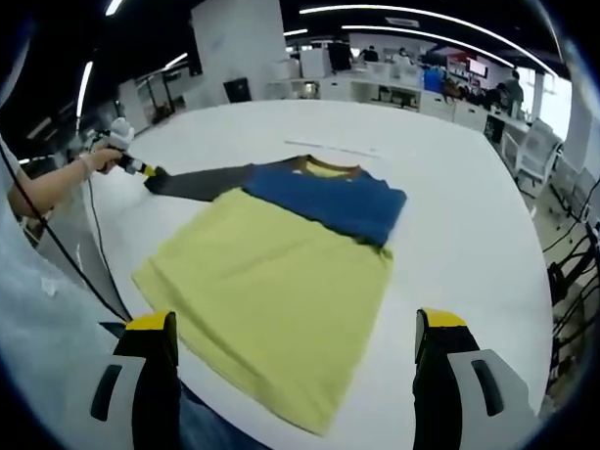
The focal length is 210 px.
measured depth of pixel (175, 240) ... 33.0 centimeters
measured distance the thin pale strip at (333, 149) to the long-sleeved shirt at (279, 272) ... 38.0 centimeters
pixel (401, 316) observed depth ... 20.5 centimeters
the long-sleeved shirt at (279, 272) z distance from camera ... 26.7 centimeters
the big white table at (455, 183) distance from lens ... 37.3 centimeters
